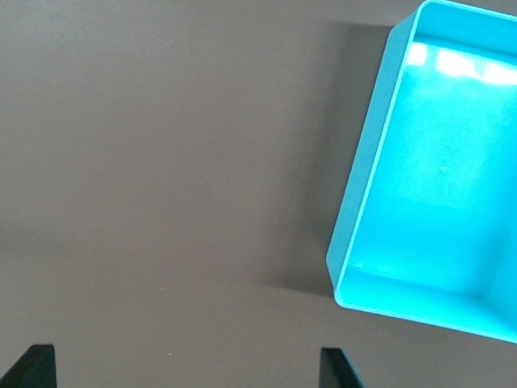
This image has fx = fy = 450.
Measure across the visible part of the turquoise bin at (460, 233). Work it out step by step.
Actual span ≈ 31.7 cm
Edge pixels: (439, 325), (511, 17)
Span in the image = √((511 - 439)² + (325 - 17)²) = 316 px
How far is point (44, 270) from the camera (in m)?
0.592
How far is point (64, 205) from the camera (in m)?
0.572
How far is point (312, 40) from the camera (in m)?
0.524
